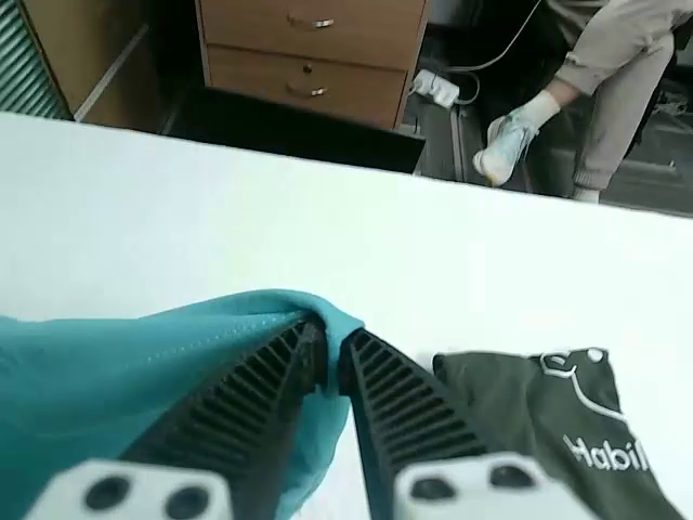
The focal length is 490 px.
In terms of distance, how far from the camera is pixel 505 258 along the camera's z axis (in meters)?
0.45

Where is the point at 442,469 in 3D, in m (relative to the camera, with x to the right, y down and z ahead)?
(0.014, 0.033, 0.078)

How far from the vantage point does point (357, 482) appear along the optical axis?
317mm

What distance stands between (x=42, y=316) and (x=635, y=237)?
1.721 feet

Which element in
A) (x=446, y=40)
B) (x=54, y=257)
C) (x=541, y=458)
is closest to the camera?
(x=541, y=458)

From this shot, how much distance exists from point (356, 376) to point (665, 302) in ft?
1.41

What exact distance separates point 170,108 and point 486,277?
150.5 cm

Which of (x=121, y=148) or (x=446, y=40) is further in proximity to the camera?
(x=446, y=40)

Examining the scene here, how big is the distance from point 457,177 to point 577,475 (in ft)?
4.35

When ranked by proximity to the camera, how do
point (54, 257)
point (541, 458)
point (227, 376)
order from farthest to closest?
point (54, 257)
point (541, 458)
point (227, 376)

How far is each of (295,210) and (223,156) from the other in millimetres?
101

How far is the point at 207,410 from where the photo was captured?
0.10 m

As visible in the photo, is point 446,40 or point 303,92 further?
point 446,40

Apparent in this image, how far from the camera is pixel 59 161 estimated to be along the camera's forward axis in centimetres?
45.0

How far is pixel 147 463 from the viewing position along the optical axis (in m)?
0.08

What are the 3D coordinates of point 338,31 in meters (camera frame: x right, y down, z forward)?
(-0.044, -0.544, 1.166)

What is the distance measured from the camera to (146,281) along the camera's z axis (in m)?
0.39

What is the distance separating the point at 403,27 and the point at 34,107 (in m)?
0.82

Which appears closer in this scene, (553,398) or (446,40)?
(553,398)

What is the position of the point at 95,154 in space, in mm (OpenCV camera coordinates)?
(-248, -101, 466)

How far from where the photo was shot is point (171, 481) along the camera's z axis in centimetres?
7.2

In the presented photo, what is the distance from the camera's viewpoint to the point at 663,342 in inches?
16.29

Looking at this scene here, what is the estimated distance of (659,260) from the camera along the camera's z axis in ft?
1.55
